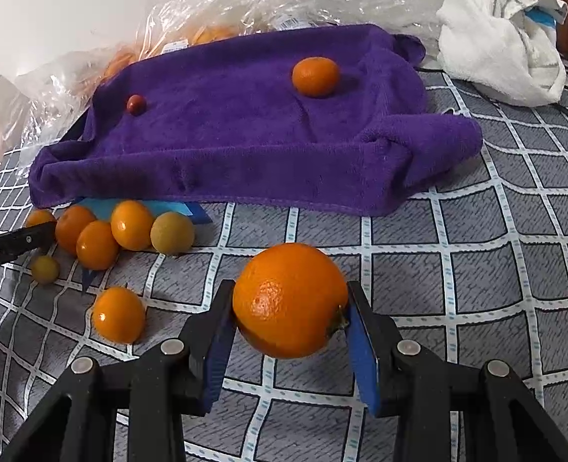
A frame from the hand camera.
### The white cloth at (499,35) and the spot at pixel (309,341): which of them is farther from the lens? Answer in JSON.
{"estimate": "white cloth at (499,35)"}

### Is the gap between the camera and the checked bedcover at (458,250) smaller than 34 cm? Answer in JSON.
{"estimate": true}

### Q: distance between the white cloth at (499,35) and the spot at pixel (344,8)? (Unit: cm) Answer in JSON.
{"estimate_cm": 20.7}

### Find the distance between the spot at pixel (381,210) and the camera. (Unit: cm) Answer in JSON.
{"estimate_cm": 16.6}

### What is the distance between the camera and the spot at pixel (344,8)? (Unit: cm) Answer in JSON.
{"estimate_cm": 30.1}

